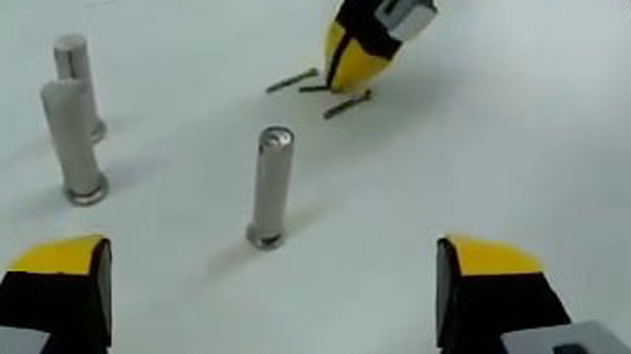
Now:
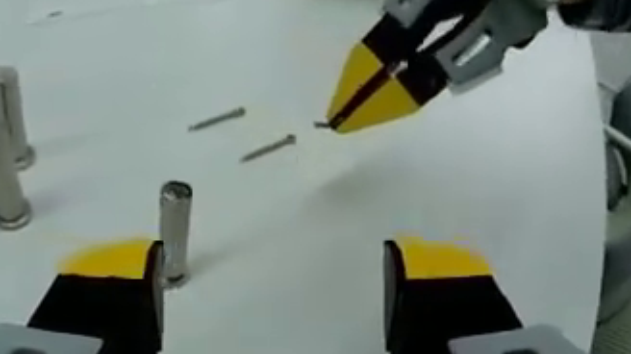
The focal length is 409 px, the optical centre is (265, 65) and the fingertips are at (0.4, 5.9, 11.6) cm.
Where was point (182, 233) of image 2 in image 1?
[281, 185]
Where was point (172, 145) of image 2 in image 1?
[250, 107]
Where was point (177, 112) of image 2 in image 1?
[249, 78]
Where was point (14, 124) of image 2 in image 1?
[85, 95]
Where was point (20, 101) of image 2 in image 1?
[89, 70]
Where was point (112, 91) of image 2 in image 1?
[180, 61]
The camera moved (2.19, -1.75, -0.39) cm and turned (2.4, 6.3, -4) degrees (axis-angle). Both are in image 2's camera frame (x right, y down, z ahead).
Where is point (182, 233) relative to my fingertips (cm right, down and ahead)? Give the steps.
Match in image 1: (281, 185)
Lens distortion: too large to triangulate
Estimated depth: about 16.8 cm
Right of the camera: about -3.7 cm
Down from the camera: about 7.5 cm
Offset = (right, down, depth) - fingertips = (-3.7, 7.5, 16.8) - (0.4, 5.9, 11.6) = (-4.1, 1.6, 5.2) cm
Would the fingertips close on that exact spot? no
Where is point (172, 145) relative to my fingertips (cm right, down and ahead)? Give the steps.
Match in image 1: (250, 107)
Lens distortion: too large to triangulate
Estimated depth: about 28.3 cm
Right of the camera: about -6.6 cm
Down from the camera: about 5.7 cm
Offset = (right, down, depth) - fingertips = (-6.6, 5.7, 28.3) - (0.4, 5.9, 11.6) = (-7.0, -0.2, 16.7) cm
Would the fingertips close on that exact spot? no
